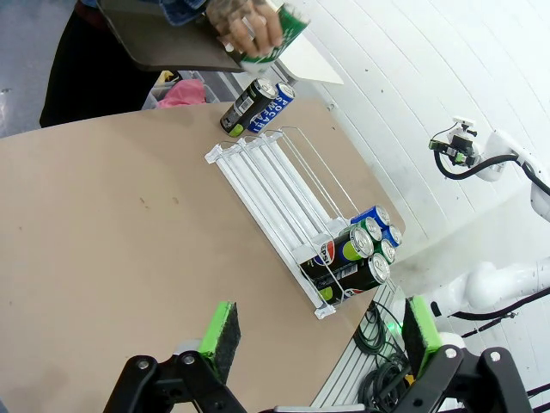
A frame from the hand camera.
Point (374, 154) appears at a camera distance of 80.5 inches.
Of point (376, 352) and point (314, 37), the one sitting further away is point (314, 37).
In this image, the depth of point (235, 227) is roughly 21.1 inches.
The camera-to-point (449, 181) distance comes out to 70.7 inches.
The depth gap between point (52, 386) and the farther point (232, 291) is 9.2 inches.
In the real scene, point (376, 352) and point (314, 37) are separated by 78.5 inches, point to point.
